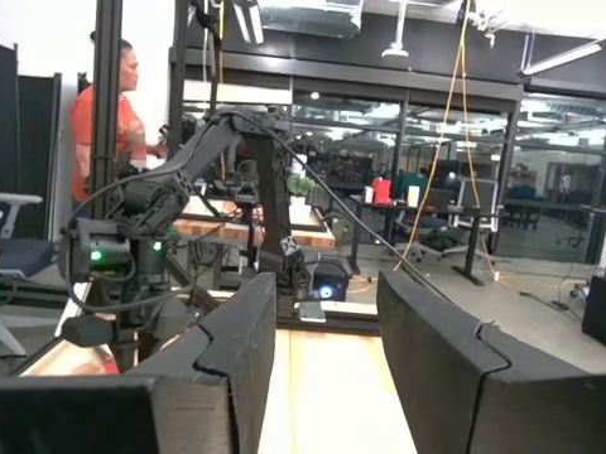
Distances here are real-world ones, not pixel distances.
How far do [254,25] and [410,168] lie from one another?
236.0 cm

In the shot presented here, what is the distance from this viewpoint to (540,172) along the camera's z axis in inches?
196.73

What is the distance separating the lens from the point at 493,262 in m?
5.155

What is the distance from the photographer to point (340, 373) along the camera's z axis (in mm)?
660

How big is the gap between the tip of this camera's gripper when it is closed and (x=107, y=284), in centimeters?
46.5

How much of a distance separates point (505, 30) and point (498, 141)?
1.218 meters

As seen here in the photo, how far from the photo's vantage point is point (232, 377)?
61 millimetres

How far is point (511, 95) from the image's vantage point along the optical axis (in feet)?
15.506

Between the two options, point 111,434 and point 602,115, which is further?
point 602,115

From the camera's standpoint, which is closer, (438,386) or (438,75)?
(438,386)

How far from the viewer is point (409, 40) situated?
4632 mm

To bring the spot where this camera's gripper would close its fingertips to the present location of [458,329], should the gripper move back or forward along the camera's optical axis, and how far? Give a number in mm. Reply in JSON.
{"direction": "back", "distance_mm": 36}

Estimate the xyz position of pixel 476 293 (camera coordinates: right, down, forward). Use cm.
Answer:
(171.5, 65.5, 410.2)

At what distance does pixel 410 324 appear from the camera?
0.277 ft

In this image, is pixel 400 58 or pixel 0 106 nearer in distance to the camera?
pixel 0 106

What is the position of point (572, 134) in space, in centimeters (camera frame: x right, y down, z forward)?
(319.5, -110.0, 489.5)

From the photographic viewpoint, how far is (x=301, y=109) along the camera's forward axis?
4.856 meters

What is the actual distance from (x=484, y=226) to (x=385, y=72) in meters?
2.157

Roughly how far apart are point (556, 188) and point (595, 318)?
228.2 centimetres

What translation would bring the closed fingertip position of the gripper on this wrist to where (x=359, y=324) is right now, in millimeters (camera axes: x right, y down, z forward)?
(105, 181, 731)

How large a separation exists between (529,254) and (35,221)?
17.379 feet

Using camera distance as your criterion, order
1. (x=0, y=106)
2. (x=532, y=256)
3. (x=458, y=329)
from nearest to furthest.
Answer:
1. (x=458, y=329)
2. (x=0, y=106)
3. (x=532, y=256)

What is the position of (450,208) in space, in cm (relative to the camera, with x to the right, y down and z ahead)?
(162.6, -20.3, 458.8)

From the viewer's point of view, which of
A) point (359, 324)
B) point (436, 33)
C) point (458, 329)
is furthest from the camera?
point (436, 33)

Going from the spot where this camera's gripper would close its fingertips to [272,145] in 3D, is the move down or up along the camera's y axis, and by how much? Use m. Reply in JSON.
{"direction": "up", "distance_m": 0.152}

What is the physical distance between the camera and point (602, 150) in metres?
4.905

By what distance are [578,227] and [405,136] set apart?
2.462m
